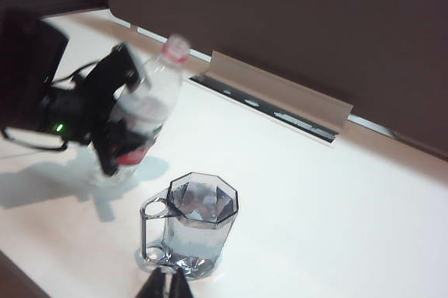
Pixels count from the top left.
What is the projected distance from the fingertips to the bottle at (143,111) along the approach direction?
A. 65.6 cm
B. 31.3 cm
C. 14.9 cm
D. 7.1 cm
B
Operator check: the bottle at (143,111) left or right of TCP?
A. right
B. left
B
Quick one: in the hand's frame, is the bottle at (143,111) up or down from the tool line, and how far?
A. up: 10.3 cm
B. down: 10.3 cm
B
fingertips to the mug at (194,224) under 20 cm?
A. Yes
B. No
B
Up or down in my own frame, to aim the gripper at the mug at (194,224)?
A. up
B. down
B
